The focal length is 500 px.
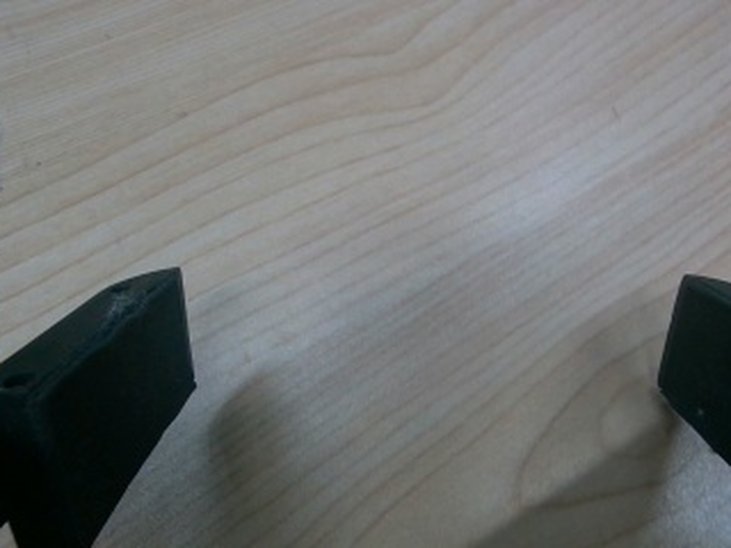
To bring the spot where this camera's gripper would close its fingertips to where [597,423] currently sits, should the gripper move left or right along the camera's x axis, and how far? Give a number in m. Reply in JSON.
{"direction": "right", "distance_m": 0.033}

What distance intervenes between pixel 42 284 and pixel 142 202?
0.03 meters

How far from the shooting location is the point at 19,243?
133 millimetres

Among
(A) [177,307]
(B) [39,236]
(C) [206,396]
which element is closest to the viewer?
(A) [177,307]

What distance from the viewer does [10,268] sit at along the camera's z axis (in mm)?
129

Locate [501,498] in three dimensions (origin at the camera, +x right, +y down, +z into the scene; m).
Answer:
(0.025, 0.042, 0.091)

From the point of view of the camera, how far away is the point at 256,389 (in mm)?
107

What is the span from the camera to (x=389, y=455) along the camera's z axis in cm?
9.7

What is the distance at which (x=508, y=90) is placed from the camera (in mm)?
141

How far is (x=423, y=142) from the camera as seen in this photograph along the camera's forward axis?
0.13 metres

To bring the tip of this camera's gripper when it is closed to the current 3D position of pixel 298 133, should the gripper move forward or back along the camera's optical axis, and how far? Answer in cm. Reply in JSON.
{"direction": "forward", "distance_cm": 2.8}

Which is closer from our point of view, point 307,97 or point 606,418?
point 606,418

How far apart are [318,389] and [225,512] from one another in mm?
29

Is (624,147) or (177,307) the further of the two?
(624,147)

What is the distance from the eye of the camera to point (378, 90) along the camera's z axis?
0.15 metres

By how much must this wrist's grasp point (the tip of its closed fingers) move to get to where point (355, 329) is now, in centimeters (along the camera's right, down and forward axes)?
(-1.5, 0.5, -0.2)

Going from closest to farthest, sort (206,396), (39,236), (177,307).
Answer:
(177,307)
(206,396)
(39,236)

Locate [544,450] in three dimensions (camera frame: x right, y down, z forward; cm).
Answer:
(3.5, 3.4, 9.5)

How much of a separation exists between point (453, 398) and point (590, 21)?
126 millimetres

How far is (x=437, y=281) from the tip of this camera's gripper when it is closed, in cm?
0.7

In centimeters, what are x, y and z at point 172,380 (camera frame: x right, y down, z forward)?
(-3.1, 1.7, 8.1)

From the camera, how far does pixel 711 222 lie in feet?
0.37

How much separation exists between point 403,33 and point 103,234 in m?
0.11

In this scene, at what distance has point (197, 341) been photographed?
114 mm

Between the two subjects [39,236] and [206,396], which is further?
[39,236]

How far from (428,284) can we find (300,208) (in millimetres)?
39

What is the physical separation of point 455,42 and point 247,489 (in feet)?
0.45
